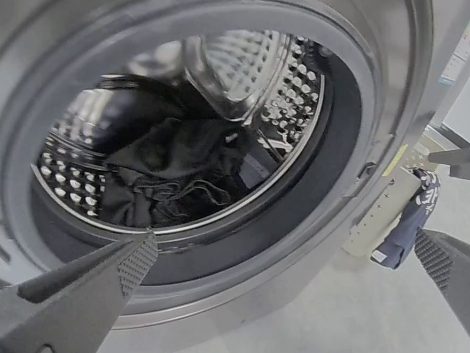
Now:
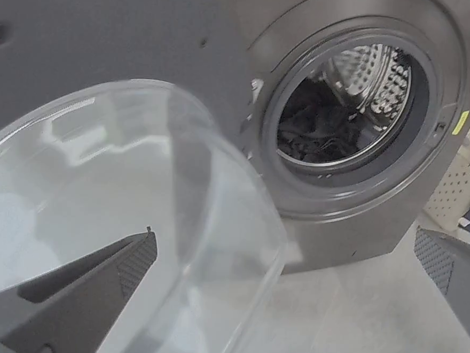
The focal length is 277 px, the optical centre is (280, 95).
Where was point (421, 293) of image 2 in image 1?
[334, 346]
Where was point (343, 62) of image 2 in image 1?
[226, 53]
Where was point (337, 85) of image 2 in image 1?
[210, 88]
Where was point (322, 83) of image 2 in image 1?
[187, 86]
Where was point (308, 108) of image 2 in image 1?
[163, 125]
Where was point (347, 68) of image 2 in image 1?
[230, 62]
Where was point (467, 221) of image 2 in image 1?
[382, 255]
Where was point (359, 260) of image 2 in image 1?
[251, 319]
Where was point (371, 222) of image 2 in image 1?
[263, 292]
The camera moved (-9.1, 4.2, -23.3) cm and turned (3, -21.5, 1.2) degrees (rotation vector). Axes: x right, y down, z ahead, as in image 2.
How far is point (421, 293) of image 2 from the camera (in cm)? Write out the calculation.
Match in image 1: (334, 346)
Lens distortion: too large to triangulate
Depth ≈ 61.3 cm
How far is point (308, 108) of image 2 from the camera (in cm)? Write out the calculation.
Match in image 1: (163, 125)
Lens distortion: too large to triangulate
Depth ≈ 71.1 cm
